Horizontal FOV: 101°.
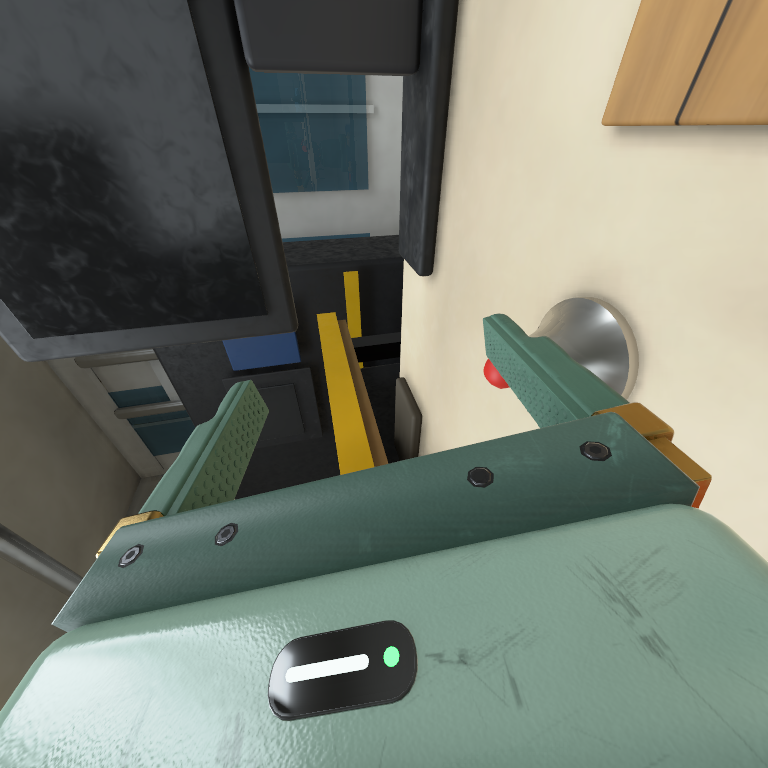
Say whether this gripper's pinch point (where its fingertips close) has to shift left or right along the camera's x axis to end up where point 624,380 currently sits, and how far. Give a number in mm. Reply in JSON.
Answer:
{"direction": "right", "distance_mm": 175}

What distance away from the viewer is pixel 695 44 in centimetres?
15.5

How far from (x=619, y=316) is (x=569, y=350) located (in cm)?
3.9

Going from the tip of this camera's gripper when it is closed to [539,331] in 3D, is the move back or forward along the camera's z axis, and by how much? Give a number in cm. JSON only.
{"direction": "forward", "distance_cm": 10.3}

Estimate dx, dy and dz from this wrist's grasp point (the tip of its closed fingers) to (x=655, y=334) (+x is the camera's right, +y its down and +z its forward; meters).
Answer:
(0.182, -0.024, 0.052)

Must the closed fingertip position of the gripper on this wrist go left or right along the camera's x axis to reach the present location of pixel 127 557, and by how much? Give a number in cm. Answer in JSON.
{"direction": "left", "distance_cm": 4.4}

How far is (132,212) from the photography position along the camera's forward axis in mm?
458

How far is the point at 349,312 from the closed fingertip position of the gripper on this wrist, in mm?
1822

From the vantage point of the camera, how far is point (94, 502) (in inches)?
113.70

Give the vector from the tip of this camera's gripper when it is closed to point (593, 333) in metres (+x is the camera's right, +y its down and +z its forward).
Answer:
(0.159, -0.028, 0.077)

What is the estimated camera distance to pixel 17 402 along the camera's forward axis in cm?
231.3

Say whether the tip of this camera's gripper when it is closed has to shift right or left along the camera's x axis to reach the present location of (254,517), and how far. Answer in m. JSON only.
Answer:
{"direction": "left", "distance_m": 0.019}

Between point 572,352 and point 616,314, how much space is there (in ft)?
0.125

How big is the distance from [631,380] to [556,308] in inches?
3.24

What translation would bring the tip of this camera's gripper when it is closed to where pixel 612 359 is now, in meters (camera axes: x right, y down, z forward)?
(0.167, -0.009, 0.070)

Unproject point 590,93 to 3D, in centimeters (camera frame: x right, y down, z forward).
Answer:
(14.6, -20.5, 22.4)

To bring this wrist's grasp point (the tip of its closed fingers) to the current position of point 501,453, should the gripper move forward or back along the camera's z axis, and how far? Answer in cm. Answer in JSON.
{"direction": "back", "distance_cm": 9.1}

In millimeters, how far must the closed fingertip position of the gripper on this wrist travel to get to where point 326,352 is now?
1007

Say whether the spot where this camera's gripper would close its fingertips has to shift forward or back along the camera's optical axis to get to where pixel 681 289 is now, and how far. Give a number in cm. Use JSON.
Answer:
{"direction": "forward", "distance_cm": 3.4}

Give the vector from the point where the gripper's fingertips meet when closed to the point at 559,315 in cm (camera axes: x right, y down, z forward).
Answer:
(15.0, -4.7, 10.5)
